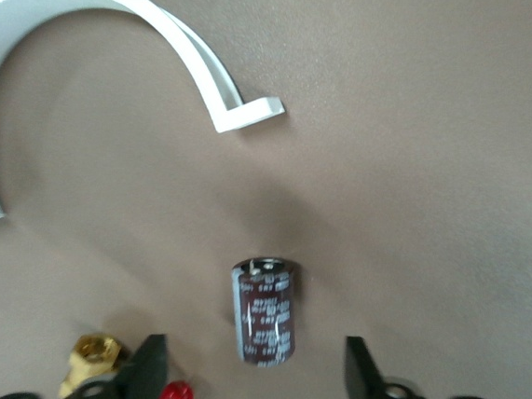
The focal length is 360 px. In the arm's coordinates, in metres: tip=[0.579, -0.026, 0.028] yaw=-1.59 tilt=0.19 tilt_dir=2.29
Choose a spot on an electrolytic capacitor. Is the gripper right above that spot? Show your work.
Electrolytic capacitor: at (266, 310)
Spot straight below the gripper: (258, 349)
Offset right in the picture ≈ 0.005 m
Offset up in the picture ≈ 0.021 m
Picture right, in the arm's axes = (cos(yaw), sin(yaw)) = (cos(-1.59), sin(-1.59)) = (-0.019, -1.000)
Picture up, in the arm's axes = (-sin(yaw), cos(yaw)) = (1.000, -0.019)
Move = offset right · picture right + offset up · picture up = 0.005 · (-0.019, -1.000) + 0.021 · (1.000, -0.019) = (0.021, -0.005) m
Target = tip + move = (0.579, -0.026) + (0.021, -0.005) = (0.600, -0.031) m
Distance to move = √(0.021² + (-0.005)²) = 0.022 m
Lined up (within 0.02 m)? 0.022 ≥ 0.02, so no
